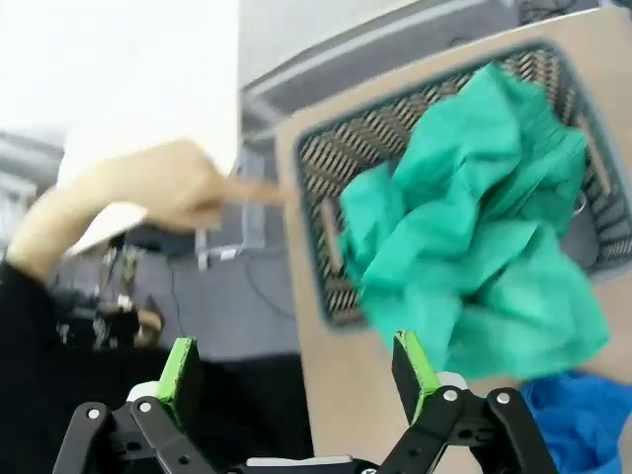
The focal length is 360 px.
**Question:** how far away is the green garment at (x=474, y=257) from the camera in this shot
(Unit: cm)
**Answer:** Somewhere near 25.7 cm.

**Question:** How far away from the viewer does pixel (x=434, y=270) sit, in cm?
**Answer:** 23.9 cm from the camera.

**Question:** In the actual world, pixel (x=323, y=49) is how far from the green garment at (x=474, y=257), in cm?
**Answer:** Just about 173.6 cm.

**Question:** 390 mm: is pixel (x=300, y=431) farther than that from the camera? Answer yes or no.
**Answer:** Yes

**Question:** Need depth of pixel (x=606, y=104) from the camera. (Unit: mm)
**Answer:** It's 300 mm away.

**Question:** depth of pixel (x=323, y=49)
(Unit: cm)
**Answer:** About 168.0 cm.

